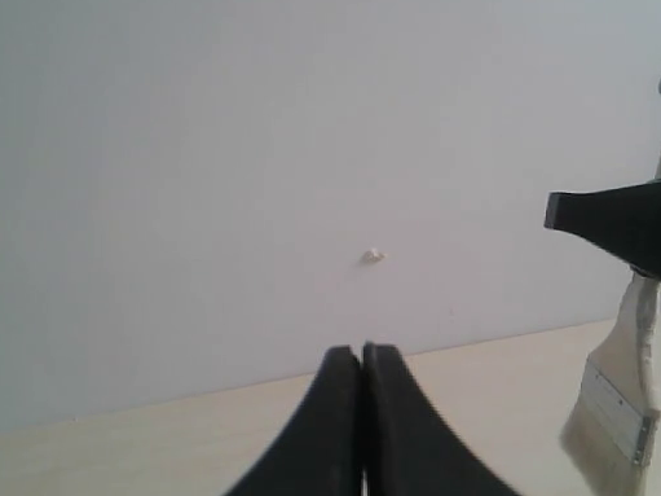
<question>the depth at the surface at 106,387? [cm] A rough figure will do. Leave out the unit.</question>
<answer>78</answer>
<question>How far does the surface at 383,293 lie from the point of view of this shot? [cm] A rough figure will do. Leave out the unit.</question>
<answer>79</answer>
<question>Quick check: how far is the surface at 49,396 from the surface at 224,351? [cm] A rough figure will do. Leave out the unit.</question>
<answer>21</answer>
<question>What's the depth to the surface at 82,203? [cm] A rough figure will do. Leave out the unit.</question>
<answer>71</answer>
